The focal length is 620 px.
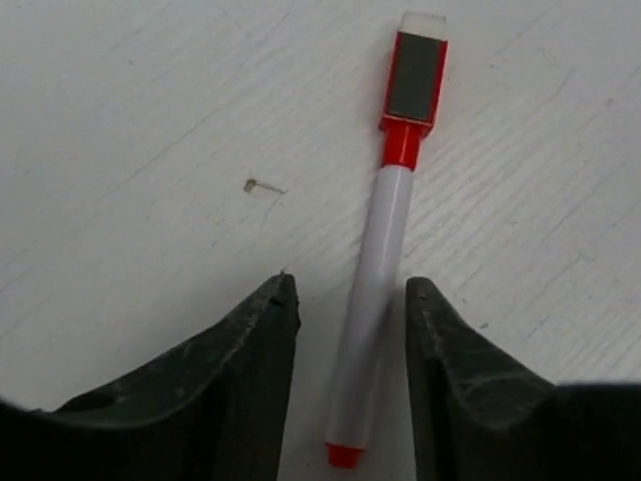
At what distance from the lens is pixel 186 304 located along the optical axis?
0.15 metres

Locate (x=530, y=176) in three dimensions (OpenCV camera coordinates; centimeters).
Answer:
(5.5, -1.7, 15.7)

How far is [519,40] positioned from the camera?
0.16m

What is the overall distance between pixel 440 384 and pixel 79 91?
12.0cm

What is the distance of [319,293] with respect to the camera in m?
0.15

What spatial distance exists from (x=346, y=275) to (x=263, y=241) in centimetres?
2.2

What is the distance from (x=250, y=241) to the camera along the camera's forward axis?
0.507 feet

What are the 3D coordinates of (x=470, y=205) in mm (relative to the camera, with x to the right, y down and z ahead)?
(39, -9, 156)

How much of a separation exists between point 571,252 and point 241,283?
84mm

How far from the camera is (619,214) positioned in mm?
156

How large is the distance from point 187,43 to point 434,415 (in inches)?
4.47

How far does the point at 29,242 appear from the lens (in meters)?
0.15

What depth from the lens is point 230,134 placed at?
0.517ft

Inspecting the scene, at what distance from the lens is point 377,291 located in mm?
150

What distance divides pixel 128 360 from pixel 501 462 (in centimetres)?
12.0

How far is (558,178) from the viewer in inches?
6.20

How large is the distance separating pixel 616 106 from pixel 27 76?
0.15m

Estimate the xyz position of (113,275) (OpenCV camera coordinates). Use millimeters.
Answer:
(-49, 8, 153)
